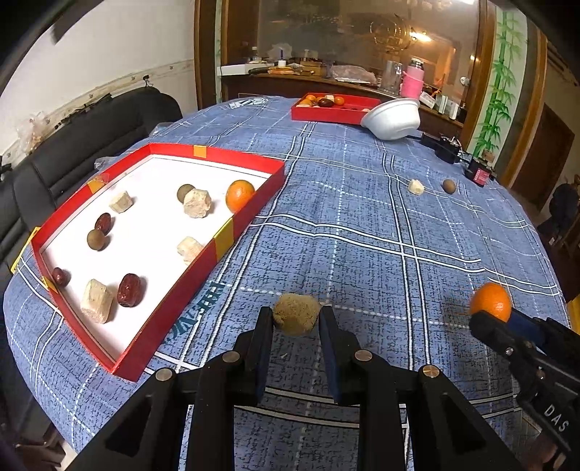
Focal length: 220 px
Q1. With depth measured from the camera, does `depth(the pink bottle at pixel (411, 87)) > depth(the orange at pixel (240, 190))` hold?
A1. yes

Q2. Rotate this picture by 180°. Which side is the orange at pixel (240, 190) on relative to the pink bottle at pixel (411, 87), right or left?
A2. right

